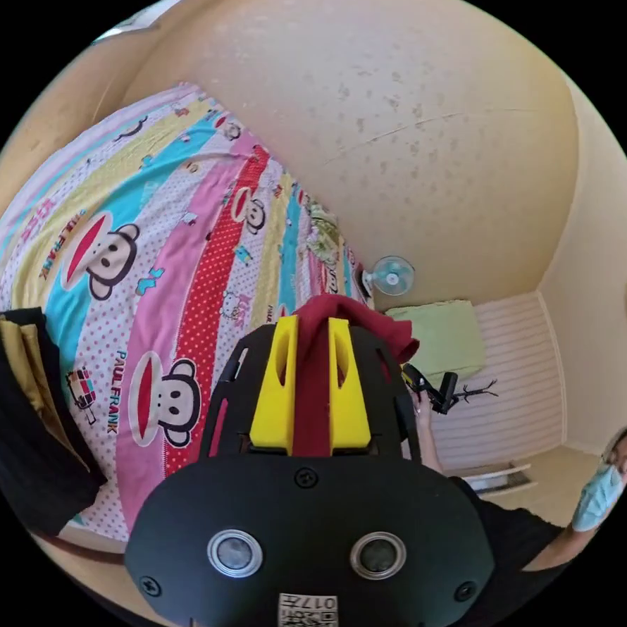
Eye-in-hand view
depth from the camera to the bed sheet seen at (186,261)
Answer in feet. 1.7
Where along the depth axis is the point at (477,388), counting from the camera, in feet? 7.1
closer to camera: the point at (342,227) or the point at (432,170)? point at (432,170)
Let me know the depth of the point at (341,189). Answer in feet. 4.5
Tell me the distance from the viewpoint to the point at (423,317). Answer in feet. 8.8
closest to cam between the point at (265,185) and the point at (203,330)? point at (203,330)
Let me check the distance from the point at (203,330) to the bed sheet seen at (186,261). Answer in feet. 0.7
